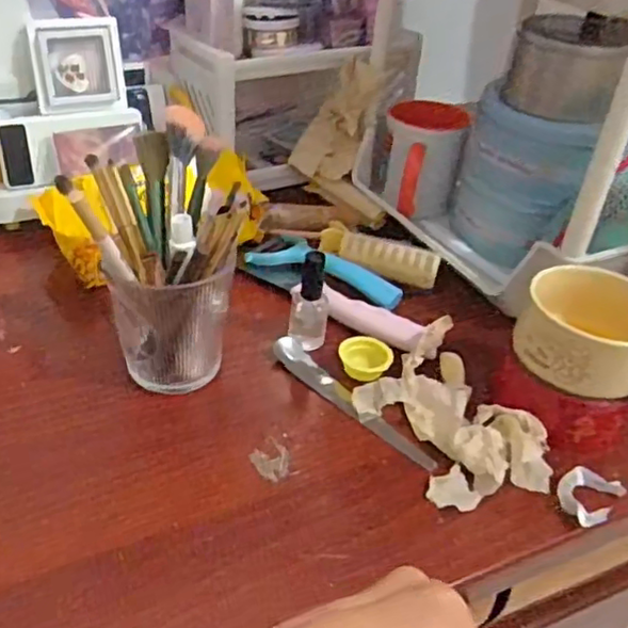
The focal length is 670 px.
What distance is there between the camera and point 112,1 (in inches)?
26.18

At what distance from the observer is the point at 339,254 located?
1.961ft

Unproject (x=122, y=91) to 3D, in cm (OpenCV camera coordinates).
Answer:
(-20.1, -23.2, 67.6)

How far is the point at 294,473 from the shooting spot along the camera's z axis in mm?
419

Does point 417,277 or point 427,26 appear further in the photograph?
point 427,26

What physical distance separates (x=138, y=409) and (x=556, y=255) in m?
0.32

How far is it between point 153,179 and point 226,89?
0.711 ft

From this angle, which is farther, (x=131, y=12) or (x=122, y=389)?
(x=131, y=12)

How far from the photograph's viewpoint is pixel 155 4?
2.229ft

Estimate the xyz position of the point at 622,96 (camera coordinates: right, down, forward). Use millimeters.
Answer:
(191, -137, 444)

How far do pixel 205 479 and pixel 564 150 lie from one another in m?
0.39

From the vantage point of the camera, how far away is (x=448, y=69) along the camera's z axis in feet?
3.13

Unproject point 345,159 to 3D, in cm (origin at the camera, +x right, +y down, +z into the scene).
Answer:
(3.0, -15.6, 68.3)

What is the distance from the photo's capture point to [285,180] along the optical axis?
698mm

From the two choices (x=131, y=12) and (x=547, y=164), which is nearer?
(x=547, y=164)

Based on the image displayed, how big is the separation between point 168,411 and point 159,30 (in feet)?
1.47

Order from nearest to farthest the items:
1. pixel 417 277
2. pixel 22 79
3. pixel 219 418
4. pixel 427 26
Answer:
pixel 219 418 < pixel 417 277 < pixel 22 79 < pixel 427 26

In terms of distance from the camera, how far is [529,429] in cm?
44.3

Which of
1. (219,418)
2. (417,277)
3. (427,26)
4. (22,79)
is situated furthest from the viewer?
(427,26)

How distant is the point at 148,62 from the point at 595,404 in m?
0.56

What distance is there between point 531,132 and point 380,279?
18.0cm

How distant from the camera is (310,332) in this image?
512 millimetres

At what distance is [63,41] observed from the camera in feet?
2.09
